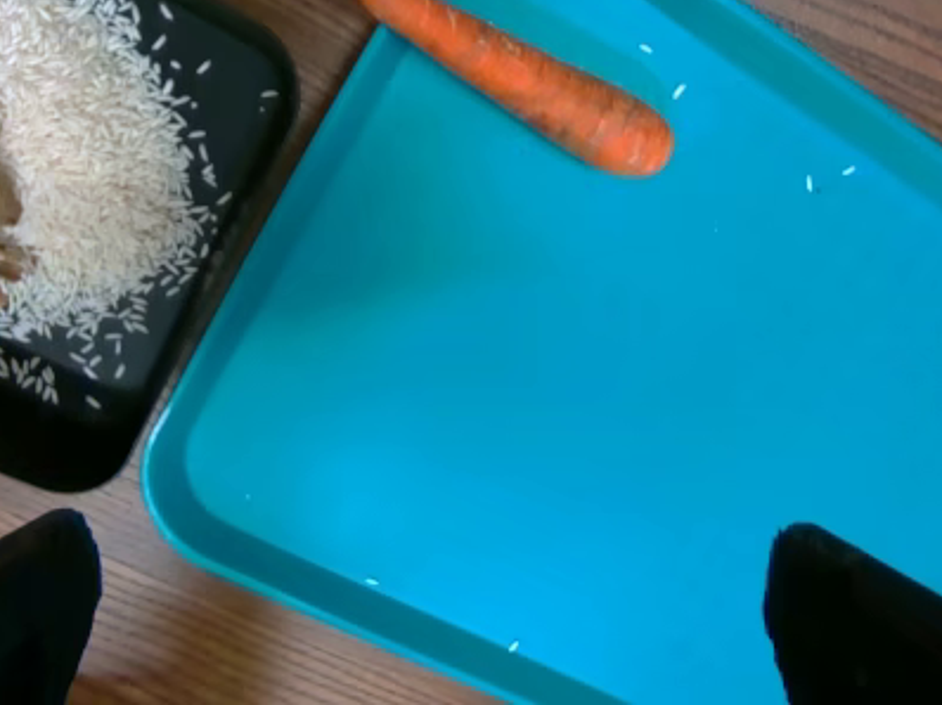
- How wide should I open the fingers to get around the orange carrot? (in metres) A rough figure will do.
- 0.02 meters
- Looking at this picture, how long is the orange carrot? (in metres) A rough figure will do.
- 0.12 meters
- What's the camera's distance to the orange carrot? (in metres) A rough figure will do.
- 0.27 meters
